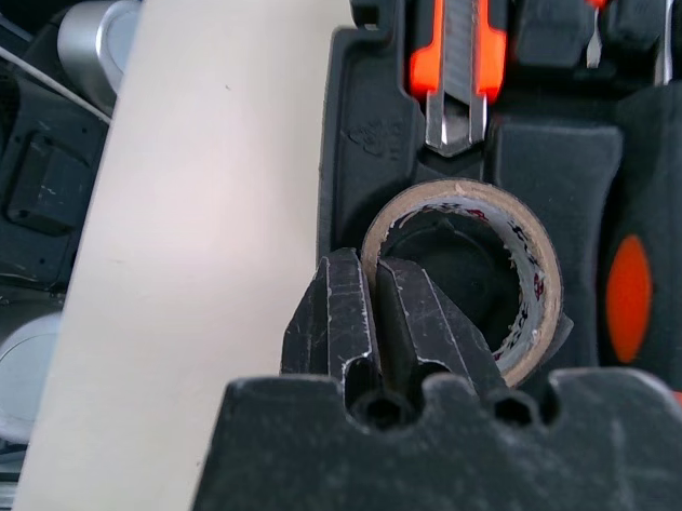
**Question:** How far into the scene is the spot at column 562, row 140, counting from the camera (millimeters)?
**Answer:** About 118 mm from the camera.

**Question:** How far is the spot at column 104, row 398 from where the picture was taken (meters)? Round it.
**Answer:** It's roughly 0.14 m from the lens.

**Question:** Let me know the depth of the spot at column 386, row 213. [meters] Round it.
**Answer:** I'd estimate 0.10 m.

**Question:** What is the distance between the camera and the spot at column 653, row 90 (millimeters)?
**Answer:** Looks like 119 mm.

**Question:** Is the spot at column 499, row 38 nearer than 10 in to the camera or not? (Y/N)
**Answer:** Y

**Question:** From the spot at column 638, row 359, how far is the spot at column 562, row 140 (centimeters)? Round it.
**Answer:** My estimate is 6 cm.

